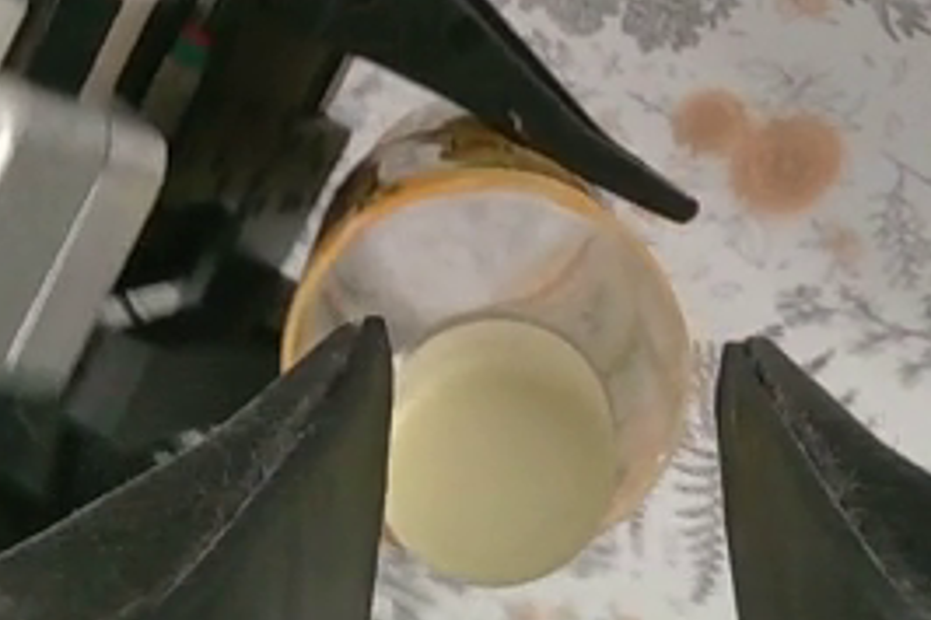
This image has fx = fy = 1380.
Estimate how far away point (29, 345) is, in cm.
19.0
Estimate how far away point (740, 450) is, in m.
0.129
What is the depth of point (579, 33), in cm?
63.0
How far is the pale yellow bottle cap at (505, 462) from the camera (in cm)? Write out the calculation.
True size: about 3.2 cm
Endpoints: (496, 586), (517, 321)
Apparent size = sqrt((517 - 496)^2 + (586 - 321)^2) = 266 px
Depth = focal length * true size / apparent size = 1380 * 3.2 / 266 = 16.6 cm
